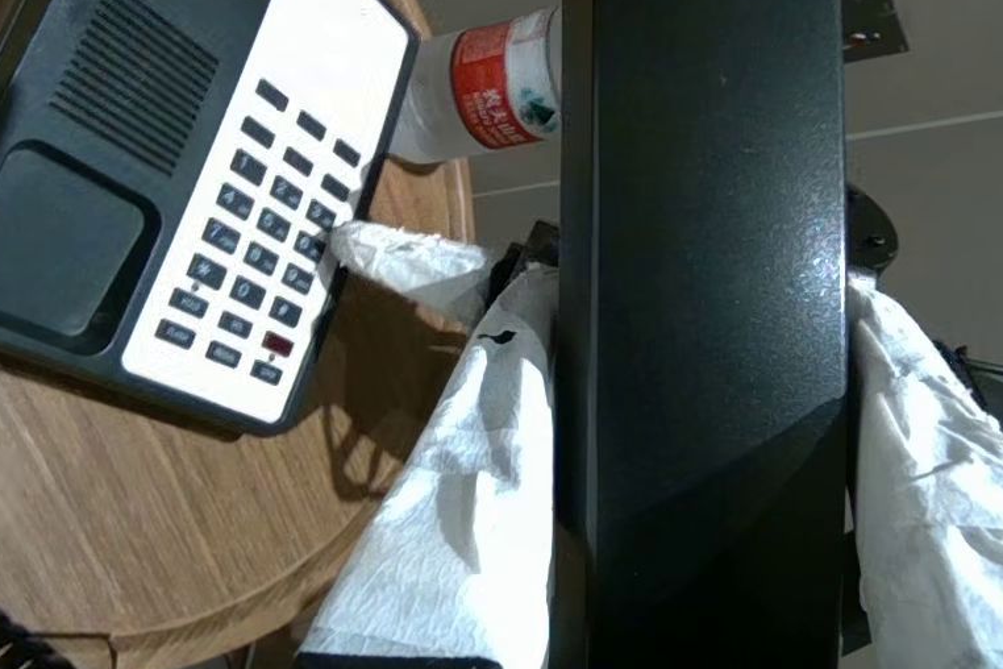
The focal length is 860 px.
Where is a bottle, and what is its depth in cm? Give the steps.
Location: (482, 103)
Edges: (463, 31), (489, 150)
Size in pixels = √((489 - 463)² + (150 - 31)²) = 122 px
Physical size ≈ 6.0 cm
Depth = focal length × physical size / size in pixels = 860 × 6.0 / 122 = 42.3 cm
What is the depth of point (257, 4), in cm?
33.9
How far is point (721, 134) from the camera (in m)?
0.10
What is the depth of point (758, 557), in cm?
9.3
